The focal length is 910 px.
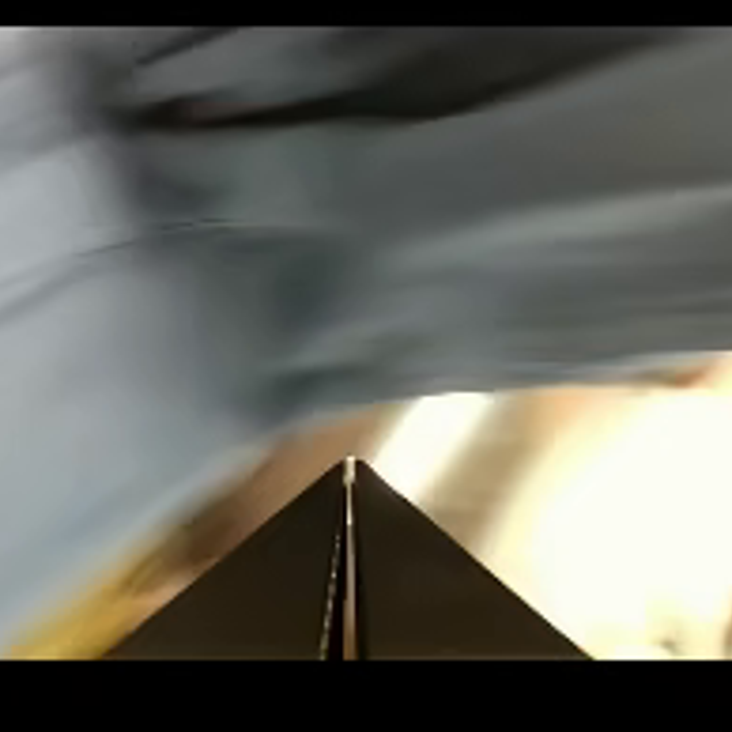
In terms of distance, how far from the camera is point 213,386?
1.194 feet

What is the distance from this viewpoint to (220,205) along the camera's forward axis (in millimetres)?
354

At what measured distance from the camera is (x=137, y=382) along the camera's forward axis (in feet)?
1.096

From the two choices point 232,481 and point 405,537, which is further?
point 232,481

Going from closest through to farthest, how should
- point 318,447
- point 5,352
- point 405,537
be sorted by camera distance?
point 405,537 → point 5,352 → point 318,447

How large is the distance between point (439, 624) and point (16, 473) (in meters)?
0.229

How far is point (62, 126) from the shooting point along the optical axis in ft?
1.018

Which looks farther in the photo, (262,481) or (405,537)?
(262,481)

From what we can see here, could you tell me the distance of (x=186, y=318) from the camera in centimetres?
35.3

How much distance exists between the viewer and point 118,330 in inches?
12.91

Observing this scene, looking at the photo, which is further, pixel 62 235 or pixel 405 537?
pixel 62 235

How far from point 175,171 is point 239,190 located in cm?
2.6

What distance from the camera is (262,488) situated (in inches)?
15.18

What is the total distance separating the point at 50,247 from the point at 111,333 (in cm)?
3.8

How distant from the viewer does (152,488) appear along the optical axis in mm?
339

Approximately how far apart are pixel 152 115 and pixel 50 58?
1.74 inches

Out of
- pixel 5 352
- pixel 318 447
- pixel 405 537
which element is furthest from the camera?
pixel 318 447

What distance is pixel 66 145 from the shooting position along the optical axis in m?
0.311

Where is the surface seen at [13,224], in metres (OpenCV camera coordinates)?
(-0.116, -0.047, 0.295)

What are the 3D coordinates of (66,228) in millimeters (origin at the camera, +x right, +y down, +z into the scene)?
(-104, -48, 311)

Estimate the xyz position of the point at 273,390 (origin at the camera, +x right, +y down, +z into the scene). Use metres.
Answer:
(-0.040, 0.010, 0.387)

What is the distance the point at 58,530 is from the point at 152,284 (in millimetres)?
221

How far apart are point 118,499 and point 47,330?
0.178m
